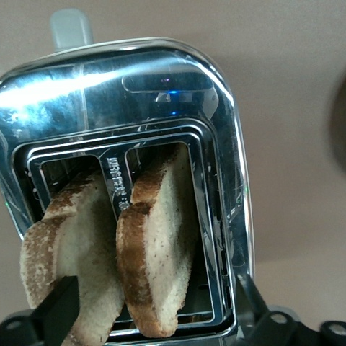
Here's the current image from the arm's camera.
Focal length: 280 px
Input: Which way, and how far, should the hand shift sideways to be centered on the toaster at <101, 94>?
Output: 2.8 cm to the left.
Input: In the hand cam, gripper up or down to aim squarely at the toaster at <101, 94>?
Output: Up.
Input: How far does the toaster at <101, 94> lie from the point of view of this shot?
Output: 14.6 cm.
